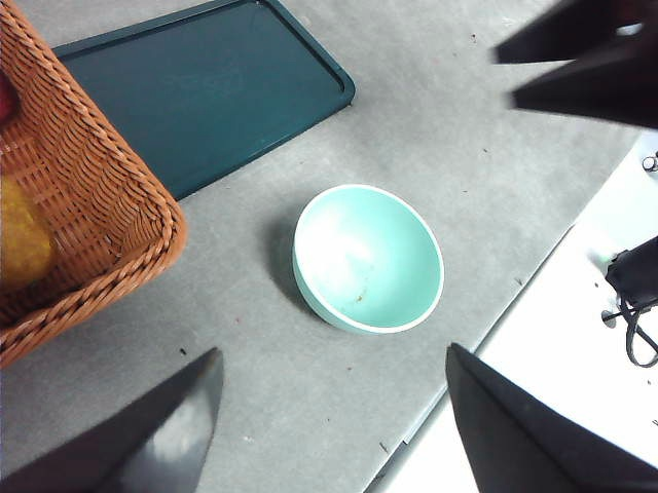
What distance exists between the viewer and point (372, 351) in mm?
373

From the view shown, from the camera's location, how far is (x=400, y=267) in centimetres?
39.0

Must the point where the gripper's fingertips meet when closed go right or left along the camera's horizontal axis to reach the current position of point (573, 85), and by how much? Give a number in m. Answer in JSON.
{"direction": "right", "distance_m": 0.079}

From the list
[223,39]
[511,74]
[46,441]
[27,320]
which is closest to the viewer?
[27,320]

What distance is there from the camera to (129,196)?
0.997ft

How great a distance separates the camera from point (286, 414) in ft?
1.07

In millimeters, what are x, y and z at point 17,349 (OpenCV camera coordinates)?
(-160, 52, 236)

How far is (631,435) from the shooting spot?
42.6 centimetres

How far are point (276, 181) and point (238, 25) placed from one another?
7.22 inches

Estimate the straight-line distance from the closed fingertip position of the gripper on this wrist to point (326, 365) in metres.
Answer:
0.24

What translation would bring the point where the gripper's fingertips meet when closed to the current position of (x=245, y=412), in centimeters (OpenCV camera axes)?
(-6.3, 8.3, 19.4)

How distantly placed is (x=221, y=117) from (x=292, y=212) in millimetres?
106

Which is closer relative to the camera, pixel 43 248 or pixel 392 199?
pixel 43 248

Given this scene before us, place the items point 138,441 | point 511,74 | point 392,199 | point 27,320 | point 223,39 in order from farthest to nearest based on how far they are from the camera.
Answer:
point 511,74 > point 223,39 > point 392,199 > point 27,320 > point 138,441

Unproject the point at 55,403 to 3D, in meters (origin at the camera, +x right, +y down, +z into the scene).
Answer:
(-0.169, 0.094, 0.280)

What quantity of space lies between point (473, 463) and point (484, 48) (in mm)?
633

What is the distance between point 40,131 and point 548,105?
1.065 feet

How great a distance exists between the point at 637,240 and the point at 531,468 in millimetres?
584

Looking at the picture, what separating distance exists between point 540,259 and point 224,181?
1.075ft

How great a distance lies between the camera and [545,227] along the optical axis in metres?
0.51

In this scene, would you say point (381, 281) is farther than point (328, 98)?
No

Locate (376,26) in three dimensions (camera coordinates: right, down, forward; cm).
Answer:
(4.8, -26.6, 56.4)

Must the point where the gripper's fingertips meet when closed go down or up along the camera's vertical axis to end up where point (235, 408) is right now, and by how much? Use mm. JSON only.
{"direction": "down", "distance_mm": 79}

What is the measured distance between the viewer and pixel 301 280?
338 millimetres

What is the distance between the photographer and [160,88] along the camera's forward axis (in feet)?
1.32

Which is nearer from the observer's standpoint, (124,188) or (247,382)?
(124,188)

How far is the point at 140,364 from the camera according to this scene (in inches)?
12.07
